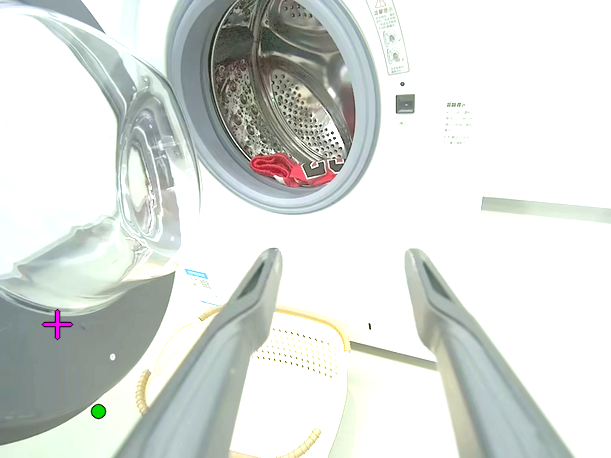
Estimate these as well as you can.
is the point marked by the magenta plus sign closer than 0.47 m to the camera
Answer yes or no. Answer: yes
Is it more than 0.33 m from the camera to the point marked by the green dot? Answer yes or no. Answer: yes
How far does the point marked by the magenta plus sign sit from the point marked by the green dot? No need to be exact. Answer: 0.44 m
